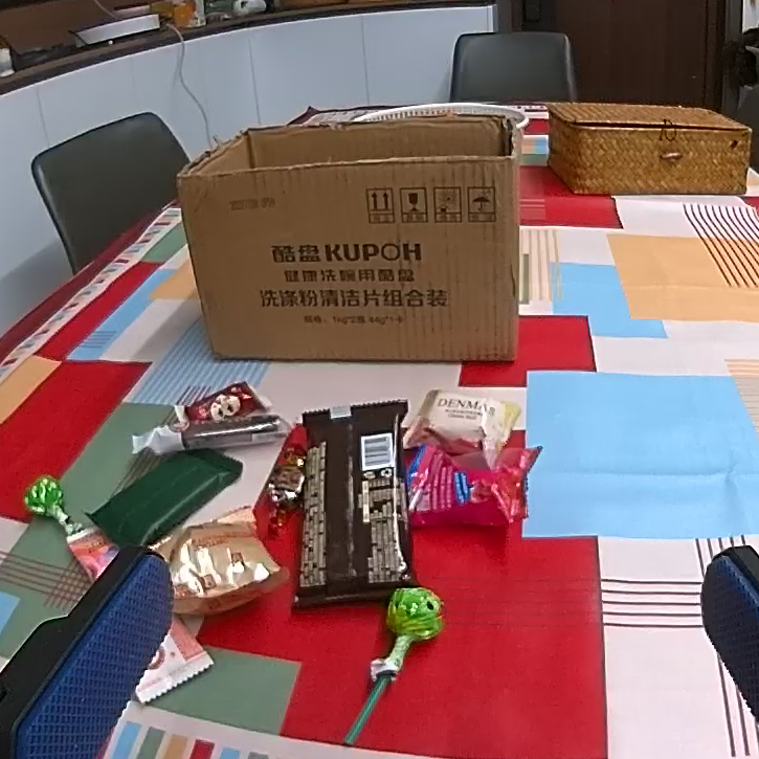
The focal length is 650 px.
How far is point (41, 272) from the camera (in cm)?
118.4
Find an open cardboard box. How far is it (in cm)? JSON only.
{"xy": [356, 255], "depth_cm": 42.1}
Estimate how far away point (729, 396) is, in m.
0.41
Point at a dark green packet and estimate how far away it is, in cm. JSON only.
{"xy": [168, 496], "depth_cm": 33.8}
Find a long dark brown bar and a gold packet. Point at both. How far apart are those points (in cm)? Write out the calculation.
Long dark brown bar: at (353, 501), depth: about 31.9 cm
Gold packet: at (220, 564), depth: about 26.8 cm
Gap across the image: about 5.9 cm
Depth gap = 31.9 - 26.8 = 5.1 cm
Straight-line distance = sqrt(gap across the image^2 + depth gap^2) = sqrt(5.9^2 + 5.1^2) = 7.8 cm
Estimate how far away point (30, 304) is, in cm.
116.2
